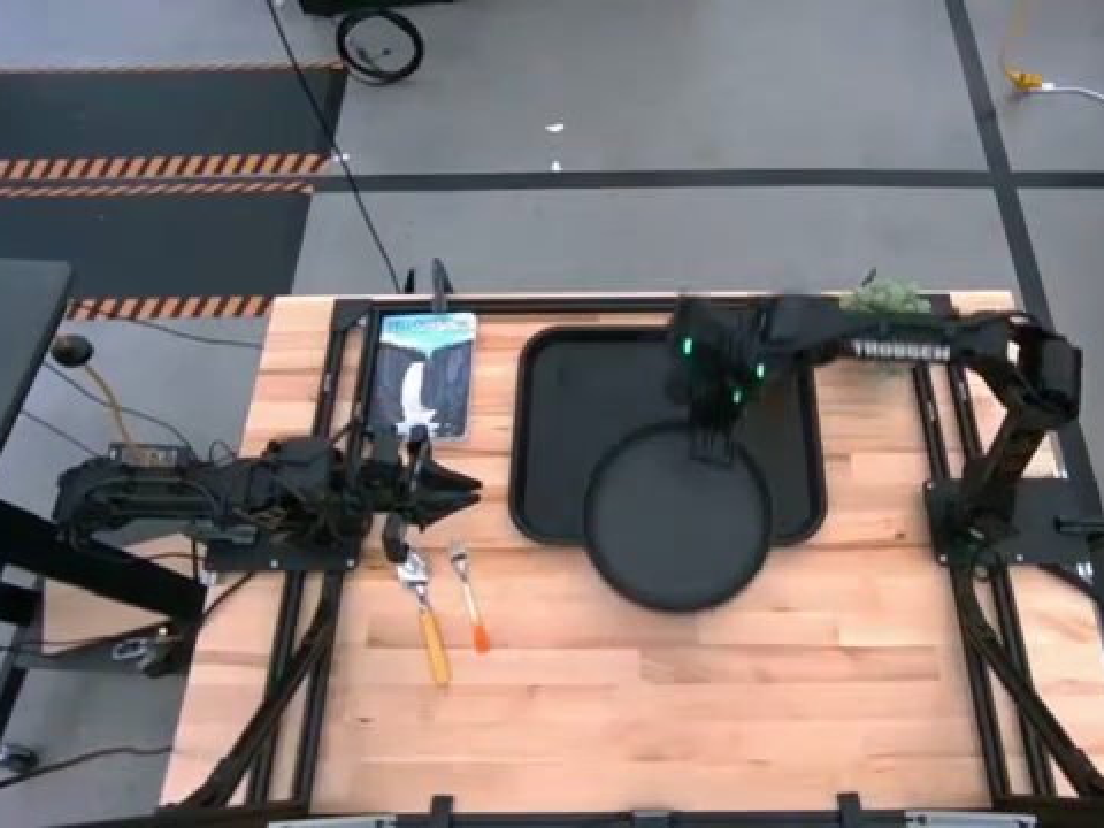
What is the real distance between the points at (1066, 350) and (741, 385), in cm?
32.1
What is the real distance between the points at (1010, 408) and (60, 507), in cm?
107.4
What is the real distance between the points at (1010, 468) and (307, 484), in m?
0.787
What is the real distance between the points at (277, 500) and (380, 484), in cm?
11.5
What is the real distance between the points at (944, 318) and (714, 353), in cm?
23.3
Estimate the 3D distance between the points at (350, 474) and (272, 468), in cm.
9.6
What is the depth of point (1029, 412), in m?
0.695
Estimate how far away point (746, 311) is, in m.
0.787
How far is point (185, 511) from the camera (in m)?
0.903
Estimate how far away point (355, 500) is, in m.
0.858
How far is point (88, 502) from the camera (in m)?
0.854
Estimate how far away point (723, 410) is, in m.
0.879
